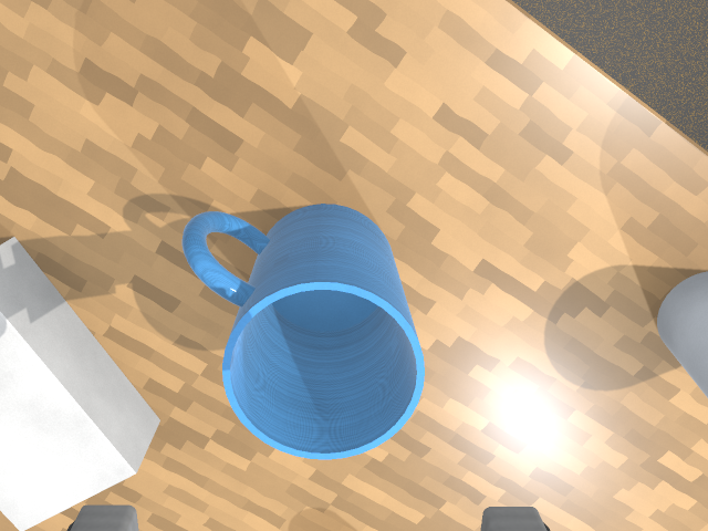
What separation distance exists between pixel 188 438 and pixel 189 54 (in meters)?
0.227

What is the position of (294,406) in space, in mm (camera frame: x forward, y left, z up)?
(267, 26, -63)

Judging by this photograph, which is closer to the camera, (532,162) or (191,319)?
(532,162)

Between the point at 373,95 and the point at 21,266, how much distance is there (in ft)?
0.682

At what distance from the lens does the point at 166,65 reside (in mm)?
295

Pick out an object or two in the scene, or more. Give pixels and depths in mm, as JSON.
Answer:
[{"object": "box", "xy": [11, 386], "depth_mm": 297}, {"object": "mug", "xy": [314, 341], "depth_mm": 331}]

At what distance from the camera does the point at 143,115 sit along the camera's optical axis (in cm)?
30.3

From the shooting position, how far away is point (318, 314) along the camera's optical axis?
0.341 metres

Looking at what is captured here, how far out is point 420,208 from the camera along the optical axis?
1.069 feet

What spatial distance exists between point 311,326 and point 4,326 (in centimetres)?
15.8

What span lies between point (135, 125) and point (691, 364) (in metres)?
0.308

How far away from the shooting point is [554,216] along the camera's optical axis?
0.330 m

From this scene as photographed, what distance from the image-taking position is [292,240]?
0.270 meters

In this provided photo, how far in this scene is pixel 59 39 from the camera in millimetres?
289

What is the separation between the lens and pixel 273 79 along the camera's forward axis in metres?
0.300

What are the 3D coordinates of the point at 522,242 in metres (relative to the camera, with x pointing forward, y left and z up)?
(0.335, -0.092, 0.012)

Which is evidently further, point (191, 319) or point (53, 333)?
point (191, 319)
